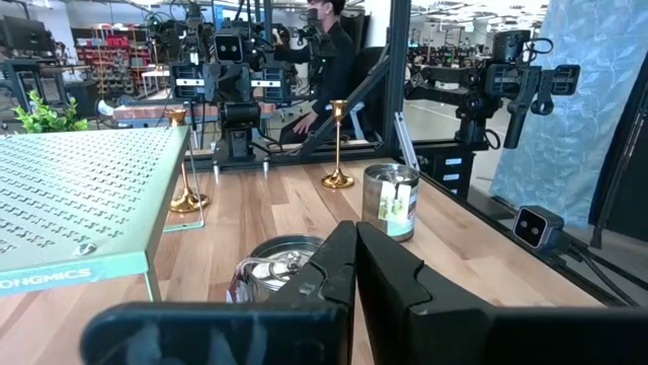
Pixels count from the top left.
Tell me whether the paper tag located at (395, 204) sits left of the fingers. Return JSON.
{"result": false}

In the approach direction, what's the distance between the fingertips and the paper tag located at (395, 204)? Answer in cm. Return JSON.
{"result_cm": 29.5}

